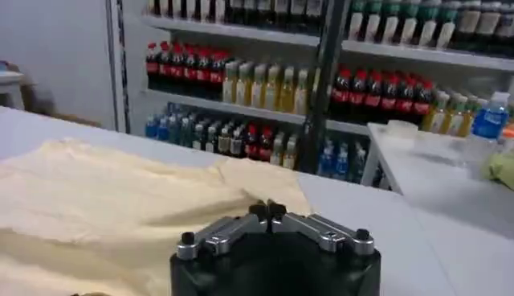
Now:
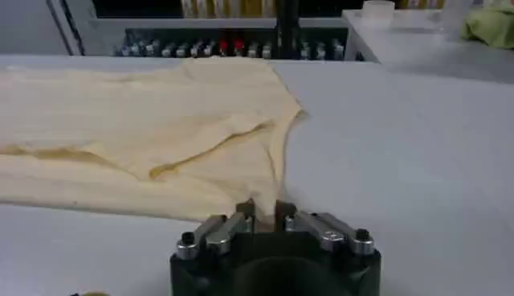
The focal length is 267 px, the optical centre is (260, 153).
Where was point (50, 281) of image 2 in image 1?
out of view
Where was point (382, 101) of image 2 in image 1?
[404, 246]
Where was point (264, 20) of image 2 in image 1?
[294, 116]
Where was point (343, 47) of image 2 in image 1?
[364, 153]
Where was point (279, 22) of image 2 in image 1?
[307, 121]
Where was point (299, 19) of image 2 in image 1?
[326, 121]
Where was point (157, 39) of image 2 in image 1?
[193, 113]
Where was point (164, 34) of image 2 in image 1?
[201, 110]
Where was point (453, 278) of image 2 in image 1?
out of view
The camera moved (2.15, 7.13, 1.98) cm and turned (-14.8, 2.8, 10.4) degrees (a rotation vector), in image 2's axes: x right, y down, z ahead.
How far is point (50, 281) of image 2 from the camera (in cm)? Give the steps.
In image 1: out of view, so can't triangulate
Estimated depth ~ 18.7 cm
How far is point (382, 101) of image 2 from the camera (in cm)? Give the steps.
In image 1: (404, 246)
Lens distortion: small
Corrected for the turn = (404, 246) rotated by (14.8, -2.8, -10.4) degrees = (390, 148)
Disparity in y = 148 - 101 = 47 px
Pixels from centre = 148 - 153 = -5 px
Depth = (focal length * move down - pixels from centre * move ahead) / disparity = (267 * 7.13 - (-5) * 1.98) / 47 = (1903.71 - (-9.9)) / 47 = 1913.61 / 47 = 40.7 cm
